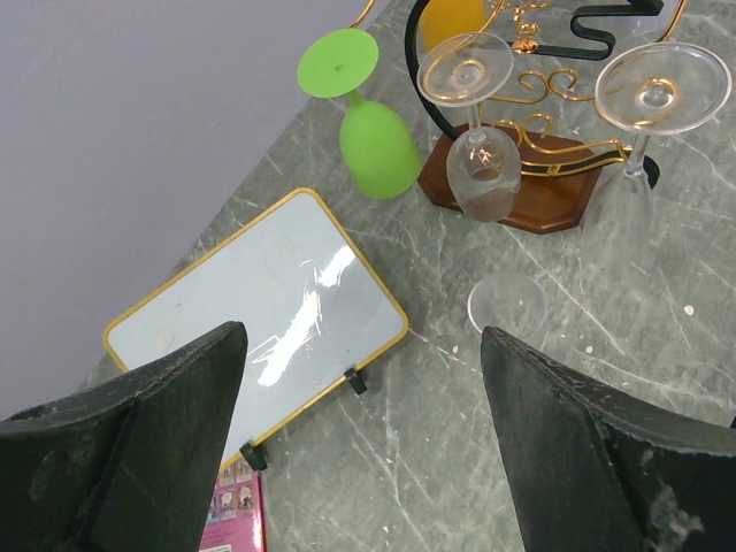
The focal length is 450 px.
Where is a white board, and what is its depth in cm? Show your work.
Position in the image: (290, 276)
Opposite edges: (203, 259), (310, 404)
Size in pixels = √((310 - 203)² + (404 - 259)²) = 180 px
True size ≈ 20.7 cm
Depth = focal length · true size / size in pixels = 450 · 20.7 / 180 = 51.8 cm
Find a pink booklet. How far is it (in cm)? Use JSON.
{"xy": [234, 529], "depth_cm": 51.2}
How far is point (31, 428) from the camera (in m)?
0.065
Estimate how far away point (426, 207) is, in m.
0.612
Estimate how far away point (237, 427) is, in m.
0.516
